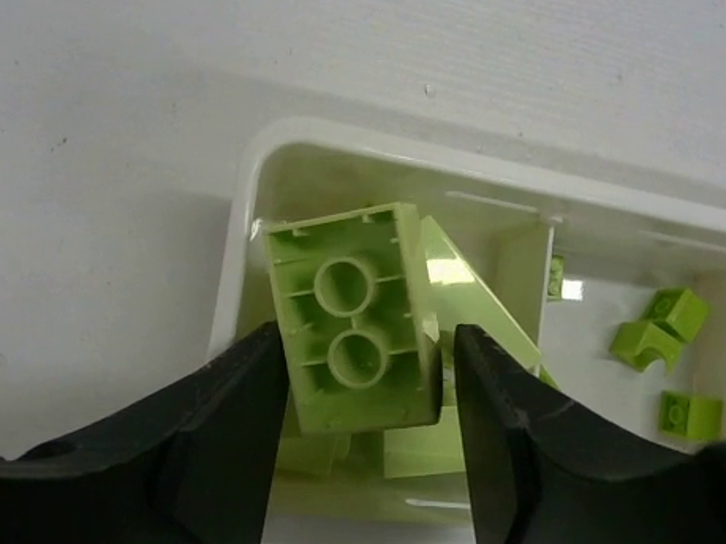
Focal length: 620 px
If you reflected this image in a mirror held along its bottom edge, would the reflection show the small green brick at (679, 312) to the right or left of the green lego at (348, 272)?
A: left B: right
B
If something is placed just left of the green lego at (348, 272) in the picture, is it on the side of the green lego at (348, 272) that faces the small green brick at (679, 312)?
A: no B: yes
A
A helper must lay a rope straight from the camera to one object. Which requires the shortest rope, the green lego at (348, 272) or the small green brick at (679, 312)?
A: the small green brick B: the green lego
B
If an ultrasonic sensor beside the lens pinged both, which echo would return last: the green lego at (348, 272) or the small green brick at (679, 312)?
A: the small green brick B: the green lego
A
